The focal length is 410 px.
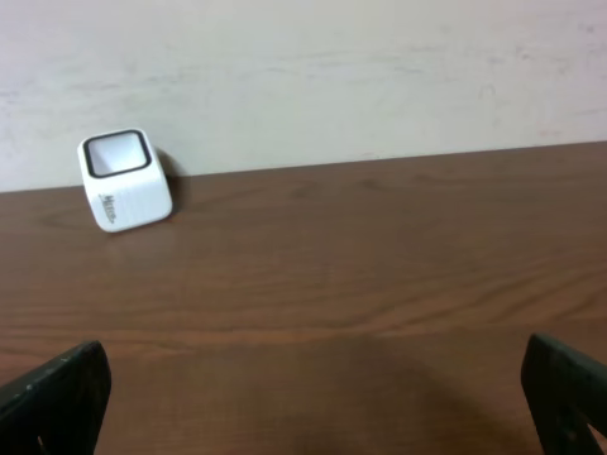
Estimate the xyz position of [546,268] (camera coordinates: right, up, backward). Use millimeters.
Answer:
(219, -37, -363)

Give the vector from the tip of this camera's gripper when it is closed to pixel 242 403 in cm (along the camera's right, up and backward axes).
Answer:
(-4.2, -8.3, -17.9)

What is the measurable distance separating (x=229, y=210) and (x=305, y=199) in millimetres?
96

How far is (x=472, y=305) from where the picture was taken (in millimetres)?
332

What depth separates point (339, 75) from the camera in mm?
546

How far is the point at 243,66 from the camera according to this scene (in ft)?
1.76

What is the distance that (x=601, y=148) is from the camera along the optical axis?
57.6cm

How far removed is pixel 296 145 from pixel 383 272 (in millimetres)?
282

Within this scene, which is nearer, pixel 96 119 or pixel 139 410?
pixel 139 410

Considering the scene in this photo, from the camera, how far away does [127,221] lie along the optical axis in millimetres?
481

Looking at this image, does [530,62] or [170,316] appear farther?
[530,62]

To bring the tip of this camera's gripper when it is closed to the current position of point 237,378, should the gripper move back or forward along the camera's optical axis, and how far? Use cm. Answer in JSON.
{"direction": "forward", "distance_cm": 19.7}

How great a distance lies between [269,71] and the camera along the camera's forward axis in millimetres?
541

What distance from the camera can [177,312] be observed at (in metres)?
0.36

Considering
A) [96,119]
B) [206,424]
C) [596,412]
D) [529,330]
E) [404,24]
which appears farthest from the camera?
[96,119]

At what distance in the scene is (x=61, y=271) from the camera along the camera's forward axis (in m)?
0.43

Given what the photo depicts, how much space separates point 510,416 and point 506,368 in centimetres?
3.8

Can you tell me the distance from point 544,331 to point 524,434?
0.09 m

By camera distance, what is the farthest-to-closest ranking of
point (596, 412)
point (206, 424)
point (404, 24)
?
point (404, 24), point (206, 424), point (596, 412)

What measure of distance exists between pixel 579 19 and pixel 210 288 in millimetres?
564

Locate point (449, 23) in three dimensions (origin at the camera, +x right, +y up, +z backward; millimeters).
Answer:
(186, 260, -515)

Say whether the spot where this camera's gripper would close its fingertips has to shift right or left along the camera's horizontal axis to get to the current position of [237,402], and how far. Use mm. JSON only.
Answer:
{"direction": "left", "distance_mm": 46}

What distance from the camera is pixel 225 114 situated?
1.868 ft

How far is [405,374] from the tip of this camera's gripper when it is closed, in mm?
210

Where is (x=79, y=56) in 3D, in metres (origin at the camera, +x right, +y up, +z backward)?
(-0.288, 0.220, -0.526)

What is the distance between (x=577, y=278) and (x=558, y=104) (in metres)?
0.34

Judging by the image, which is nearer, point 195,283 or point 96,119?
point 195,283
